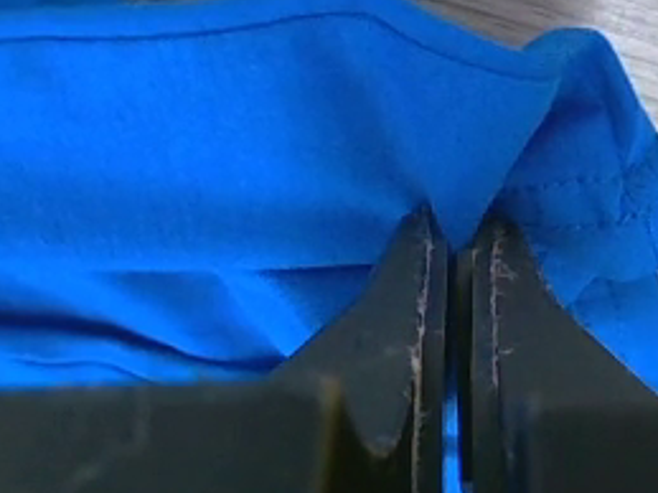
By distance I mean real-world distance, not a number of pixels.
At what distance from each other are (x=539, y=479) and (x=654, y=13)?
0.168 metres

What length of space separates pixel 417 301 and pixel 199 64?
2.36 inches

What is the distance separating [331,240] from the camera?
0.159m

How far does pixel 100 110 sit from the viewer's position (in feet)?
0.513

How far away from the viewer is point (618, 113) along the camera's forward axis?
14.5 cm

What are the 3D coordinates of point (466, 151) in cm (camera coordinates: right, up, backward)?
(2.0, 1.4, -14.1)

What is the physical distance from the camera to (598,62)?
5.56 inches

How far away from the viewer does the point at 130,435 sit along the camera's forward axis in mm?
36

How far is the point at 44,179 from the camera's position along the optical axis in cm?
16.5

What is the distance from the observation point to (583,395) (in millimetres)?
81

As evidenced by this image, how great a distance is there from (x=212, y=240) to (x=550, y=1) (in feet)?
0.257

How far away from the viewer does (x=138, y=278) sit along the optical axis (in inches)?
7.32

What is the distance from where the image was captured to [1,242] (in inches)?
6.72

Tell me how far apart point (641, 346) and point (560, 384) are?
11.4 cm

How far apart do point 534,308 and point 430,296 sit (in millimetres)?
12

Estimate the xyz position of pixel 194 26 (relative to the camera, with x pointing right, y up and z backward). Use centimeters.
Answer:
(-1.9, 3.2, -14.6)

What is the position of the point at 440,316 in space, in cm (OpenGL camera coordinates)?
(1.2, -0.7, -10.7)
